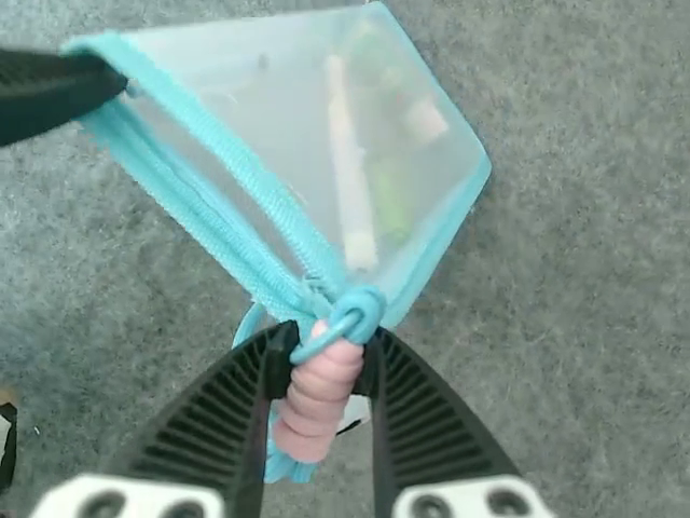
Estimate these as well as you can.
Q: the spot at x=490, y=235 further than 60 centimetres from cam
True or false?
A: False.
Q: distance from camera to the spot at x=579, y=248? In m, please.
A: 0.32
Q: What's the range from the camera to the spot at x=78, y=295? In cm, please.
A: 28
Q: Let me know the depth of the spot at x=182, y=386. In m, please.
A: 0.29
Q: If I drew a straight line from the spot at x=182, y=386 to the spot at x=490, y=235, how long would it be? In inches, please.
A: 8
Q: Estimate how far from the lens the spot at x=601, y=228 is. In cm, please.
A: 32
